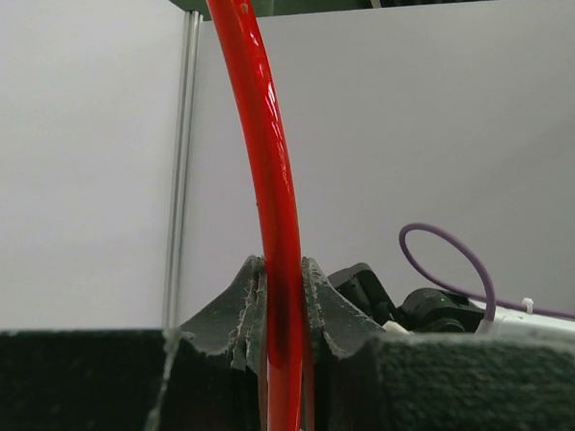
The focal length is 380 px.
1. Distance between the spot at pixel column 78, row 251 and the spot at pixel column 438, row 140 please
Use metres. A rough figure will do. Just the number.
0.71
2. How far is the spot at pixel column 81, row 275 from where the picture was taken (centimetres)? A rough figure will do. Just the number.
71
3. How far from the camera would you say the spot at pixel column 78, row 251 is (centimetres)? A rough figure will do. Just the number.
70
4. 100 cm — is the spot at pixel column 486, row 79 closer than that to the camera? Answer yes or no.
Yes.
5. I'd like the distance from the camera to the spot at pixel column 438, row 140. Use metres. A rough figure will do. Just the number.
0.72
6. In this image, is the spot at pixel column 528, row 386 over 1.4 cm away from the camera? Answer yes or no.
Yes.
